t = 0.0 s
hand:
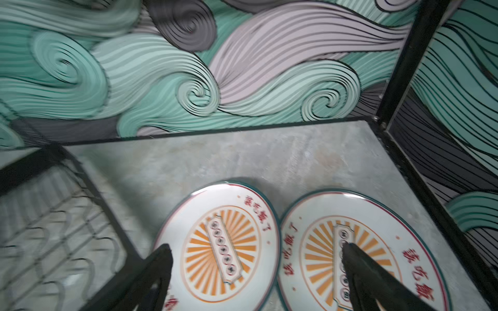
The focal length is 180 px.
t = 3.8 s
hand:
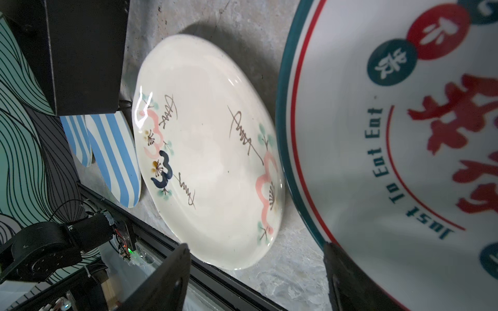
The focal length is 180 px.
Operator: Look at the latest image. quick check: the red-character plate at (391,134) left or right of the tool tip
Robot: right
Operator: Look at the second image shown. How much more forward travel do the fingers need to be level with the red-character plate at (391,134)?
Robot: about 1.9cm
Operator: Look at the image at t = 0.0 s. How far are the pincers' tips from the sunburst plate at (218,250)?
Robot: about 20.4cm
